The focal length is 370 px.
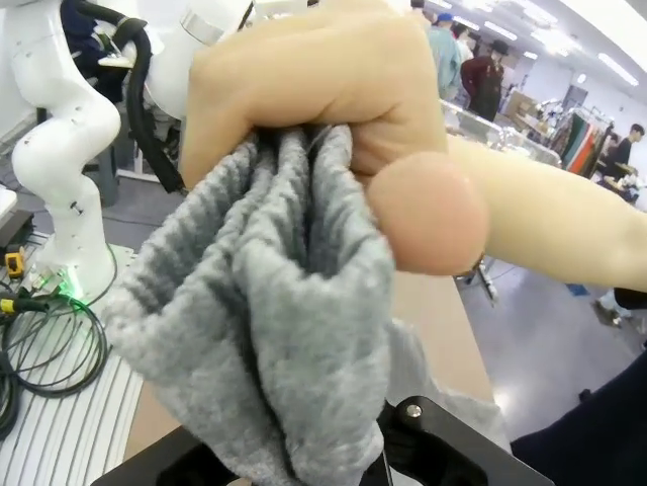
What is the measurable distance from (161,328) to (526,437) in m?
0.707

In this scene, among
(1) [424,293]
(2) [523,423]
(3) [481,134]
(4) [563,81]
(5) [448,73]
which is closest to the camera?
(1) [424,293]

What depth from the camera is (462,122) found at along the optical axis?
1.849 metres

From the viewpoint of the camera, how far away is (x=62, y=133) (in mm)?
470

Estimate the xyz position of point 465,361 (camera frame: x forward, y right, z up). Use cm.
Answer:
(64.9, 27.3, -21.1)

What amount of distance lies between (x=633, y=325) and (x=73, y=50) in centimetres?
535.7

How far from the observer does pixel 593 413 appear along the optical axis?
402 millimetres

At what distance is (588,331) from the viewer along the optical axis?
92.56 inches

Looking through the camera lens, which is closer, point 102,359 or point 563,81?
point 102,359

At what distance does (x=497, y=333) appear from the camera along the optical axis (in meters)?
2.073

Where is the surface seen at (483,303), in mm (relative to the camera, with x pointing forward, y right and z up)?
(2275, 1067, -340)

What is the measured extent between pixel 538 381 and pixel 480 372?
5.338 feet

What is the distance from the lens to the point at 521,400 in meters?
1.692

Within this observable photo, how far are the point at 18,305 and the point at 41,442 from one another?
0.271 meters

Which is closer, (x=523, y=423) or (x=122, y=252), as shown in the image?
(x=122, y=252)

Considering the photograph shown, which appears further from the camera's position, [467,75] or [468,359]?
[467,75]

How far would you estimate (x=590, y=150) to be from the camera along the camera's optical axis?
3541 millimetres

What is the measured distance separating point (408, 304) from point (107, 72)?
267.9cm

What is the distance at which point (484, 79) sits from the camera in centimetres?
316.8

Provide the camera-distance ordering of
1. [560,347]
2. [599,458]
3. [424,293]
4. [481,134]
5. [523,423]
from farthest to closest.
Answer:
1. [560,347]
2. [481,134]
3. [523,423]
4. [424,293]
5. [599,458]

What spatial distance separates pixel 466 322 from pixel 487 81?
11.025 feet

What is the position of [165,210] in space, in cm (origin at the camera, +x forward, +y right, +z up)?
(214.6, -99.0, 26.3)

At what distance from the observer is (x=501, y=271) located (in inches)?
104.57
